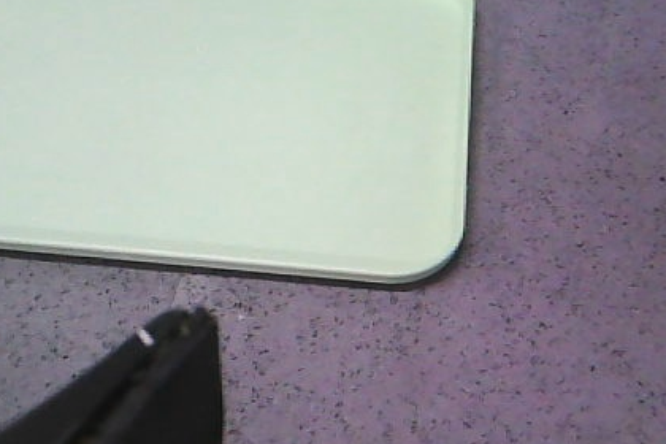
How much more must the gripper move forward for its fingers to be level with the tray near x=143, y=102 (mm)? 316mm
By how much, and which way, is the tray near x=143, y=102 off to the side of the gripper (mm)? 166mm to the left
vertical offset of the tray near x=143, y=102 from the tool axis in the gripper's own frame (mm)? 59mm down
